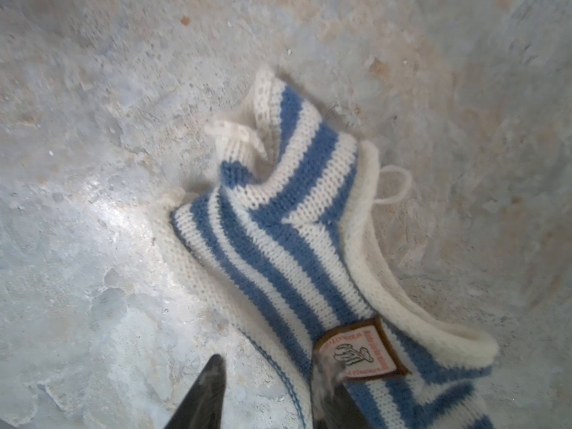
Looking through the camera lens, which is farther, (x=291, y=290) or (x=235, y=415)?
(x=235, y=415)

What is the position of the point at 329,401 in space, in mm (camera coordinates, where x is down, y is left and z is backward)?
(50, -12, -67)

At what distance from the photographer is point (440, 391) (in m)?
0.110

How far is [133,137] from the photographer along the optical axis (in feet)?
0.354

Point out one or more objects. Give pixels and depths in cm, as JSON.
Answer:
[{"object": "crumpled blue-and-white striped shirt", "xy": [285, 230], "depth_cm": 9.1}]

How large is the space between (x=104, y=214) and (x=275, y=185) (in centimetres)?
8.8

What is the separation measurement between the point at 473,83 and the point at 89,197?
0.611 feet

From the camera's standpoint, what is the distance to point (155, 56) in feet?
0.348

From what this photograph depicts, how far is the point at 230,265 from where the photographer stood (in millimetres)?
101

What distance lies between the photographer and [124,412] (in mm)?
120

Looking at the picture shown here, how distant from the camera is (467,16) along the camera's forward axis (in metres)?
0.121

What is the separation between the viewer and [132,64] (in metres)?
0.105

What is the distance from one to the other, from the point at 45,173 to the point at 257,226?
4.16 inches

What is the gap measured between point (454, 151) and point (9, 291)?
23.0 centimetres

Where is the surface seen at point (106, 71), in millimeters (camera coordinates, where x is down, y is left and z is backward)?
(-59, 80, -104)

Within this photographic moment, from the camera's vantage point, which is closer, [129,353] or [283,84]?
[283,84]

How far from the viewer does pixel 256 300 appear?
0.107 metres
